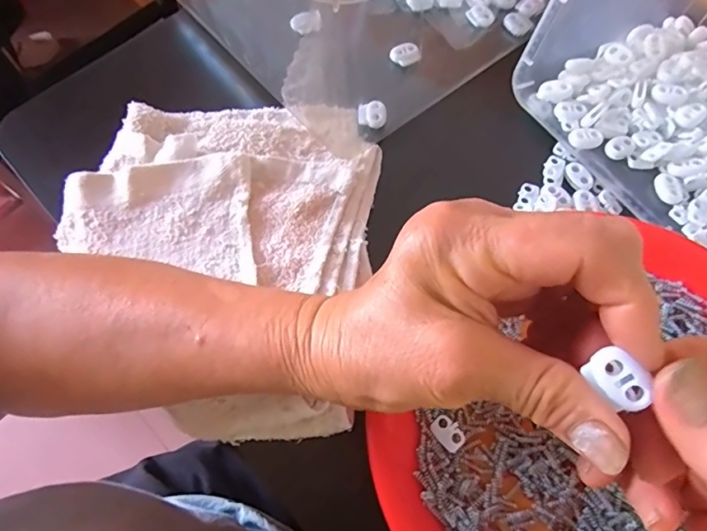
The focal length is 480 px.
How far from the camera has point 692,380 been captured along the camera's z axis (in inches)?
5.59

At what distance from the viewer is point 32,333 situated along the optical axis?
0.226 metres

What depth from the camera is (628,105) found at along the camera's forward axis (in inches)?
13.02

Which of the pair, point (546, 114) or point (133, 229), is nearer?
point (133, 229)

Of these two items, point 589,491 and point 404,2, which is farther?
point 404,2

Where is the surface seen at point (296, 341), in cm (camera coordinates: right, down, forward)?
(-2.4, 3.1, 19.9)

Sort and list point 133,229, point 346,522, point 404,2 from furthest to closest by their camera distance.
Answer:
point 346,522 > point 404,2 > point 133,229

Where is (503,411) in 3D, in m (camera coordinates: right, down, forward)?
(0.082, 0.079, 0.263)

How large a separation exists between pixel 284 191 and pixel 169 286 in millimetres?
107

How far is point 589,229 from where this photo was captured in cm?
14.4

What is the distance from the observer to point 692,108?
1.057 feet

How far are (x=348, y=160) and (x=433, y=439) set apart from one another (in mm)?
185

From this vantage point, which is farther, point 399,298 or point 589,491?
point 589,491

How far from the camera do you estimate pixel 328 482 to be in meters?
0.550

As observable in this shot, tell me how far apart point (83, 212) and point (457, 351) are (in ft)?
0.851

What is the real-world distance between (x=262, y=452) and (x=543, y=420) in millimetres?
454

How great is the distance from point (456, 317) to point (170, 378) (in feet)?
0.437

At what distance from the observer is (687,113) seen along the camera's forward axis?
1.057 feet

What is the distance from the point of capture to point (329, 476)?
0.552 meters

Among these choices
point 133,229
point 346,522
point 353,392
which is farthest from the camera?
point 346,522

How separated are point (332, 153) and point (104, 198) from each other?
0.489 feet

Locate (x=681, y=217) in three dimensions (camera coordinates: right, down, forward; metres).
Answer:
(0.205, -0.030, 0.302)

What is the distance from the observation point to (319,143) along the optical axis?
33.4 centimetres
